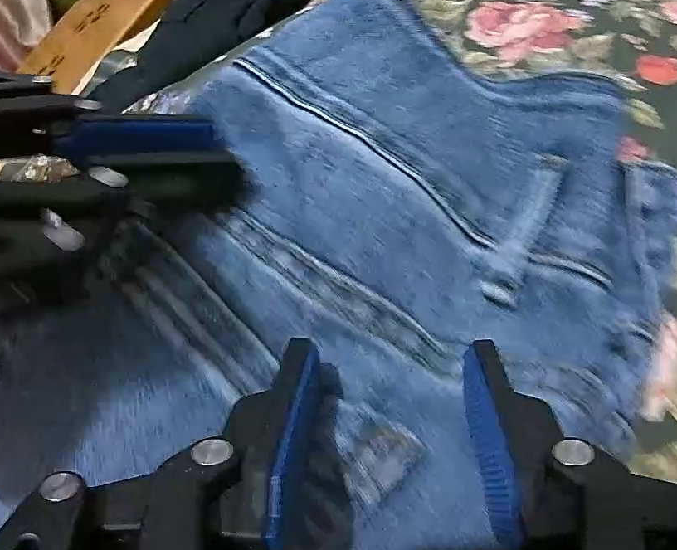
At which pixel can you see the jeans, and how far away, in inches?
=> (387, 197), 6.0 inches
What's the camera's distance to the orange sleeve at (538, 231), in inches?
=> I can't spot any orange sleeve.
